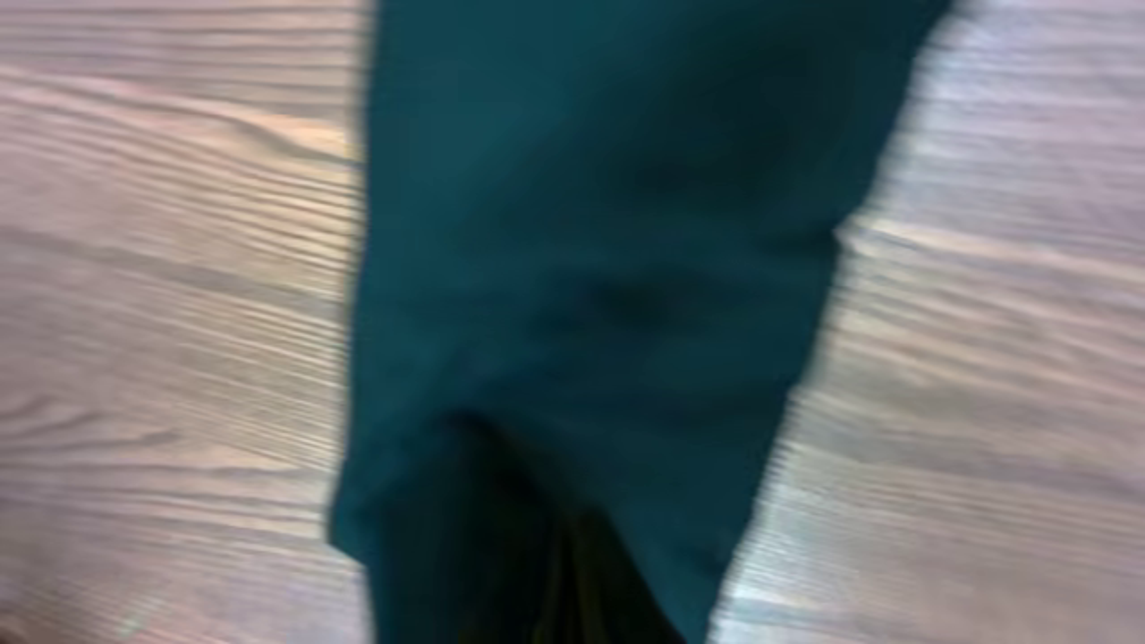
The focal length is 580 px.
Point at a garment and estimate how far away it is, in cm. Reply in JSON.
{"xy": [627, 144], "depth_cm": 20.8}
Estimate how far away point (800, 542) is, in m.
0.24
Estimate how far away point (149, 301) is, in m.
0.27
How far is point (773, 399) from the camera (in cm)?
22.4
